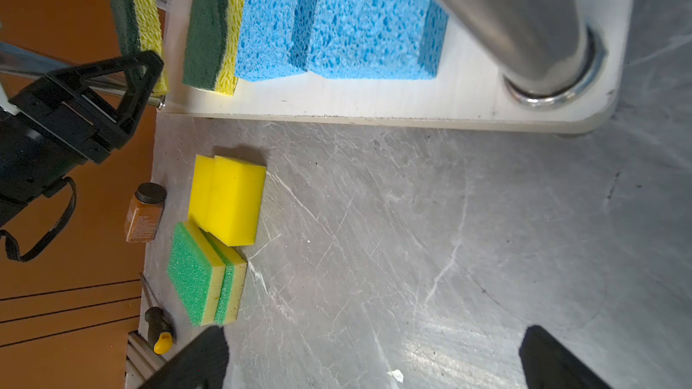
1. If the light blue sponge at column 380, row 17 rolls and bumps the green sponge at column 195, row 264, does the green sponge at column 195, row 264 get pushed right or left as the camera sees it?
Left
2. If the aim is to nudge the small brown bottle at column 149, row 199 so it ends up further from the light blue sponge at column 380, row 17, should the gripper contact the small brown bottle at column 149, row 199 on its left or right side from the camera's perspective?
Right
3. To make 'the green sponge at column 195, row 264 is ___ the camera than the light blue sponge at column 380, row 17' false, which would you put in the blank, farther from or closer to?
Closer to
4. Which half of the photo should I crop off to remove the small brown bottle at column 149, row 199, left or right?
Left
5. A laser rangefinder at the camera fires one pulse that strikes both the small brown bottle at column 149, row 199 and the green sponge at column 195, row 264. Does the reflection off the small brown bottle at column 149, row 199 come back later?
Yes
